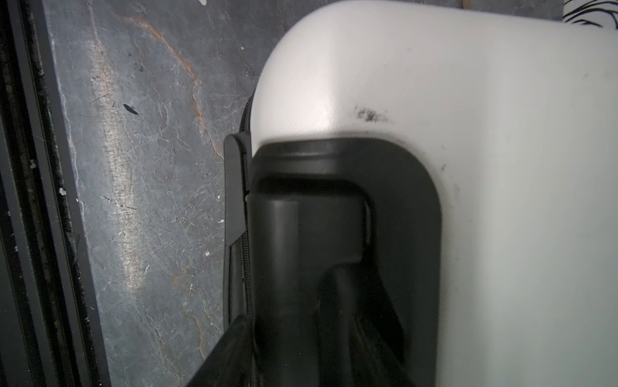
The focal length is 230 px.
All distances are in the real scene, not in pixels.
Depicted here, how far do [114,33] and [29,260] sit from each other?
223 mm

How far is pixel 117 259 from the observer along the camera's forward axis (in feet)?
0.786

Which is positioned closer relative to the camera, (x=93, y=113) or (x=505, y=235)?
(x=505, y=235)

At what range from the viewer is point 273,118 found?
8.0 cm

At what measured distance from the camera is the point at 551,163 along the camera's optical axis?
8.8 centimetres

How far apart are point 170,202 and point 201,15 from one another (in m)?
0.188

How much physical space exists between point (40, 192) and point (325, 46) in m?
0.310

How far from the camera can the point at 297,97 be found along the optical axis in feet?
0.249

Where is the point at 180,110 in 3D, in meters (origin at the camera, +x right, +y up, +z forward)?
(-0.139, 0.083, 0.243)

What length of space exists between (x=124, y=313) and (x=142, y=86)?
0.228 metres

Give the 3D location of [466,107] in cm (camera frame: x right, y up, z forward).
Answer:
(5.4, 2.8, 8.2)

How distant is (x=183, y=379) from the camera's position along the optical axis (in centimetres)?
27.4

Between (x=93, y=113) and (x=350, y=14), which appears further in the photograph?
(x=93, y=113)

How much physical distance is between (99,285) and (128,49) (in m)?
0.229

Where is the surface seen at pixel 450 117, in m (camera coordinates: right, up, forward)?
(0.049, 0.024, 0.082)

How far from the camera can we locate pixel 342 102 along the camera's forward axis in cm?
7.7

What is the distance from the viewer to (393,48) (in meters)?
0.078

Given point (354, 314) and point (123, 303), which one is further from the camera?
point (123, 303)

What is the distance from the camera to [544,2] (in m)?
0.391

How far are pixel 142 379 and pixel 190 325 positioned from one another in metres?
0.075

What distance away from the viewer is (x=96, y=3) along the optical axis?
0.694 ft
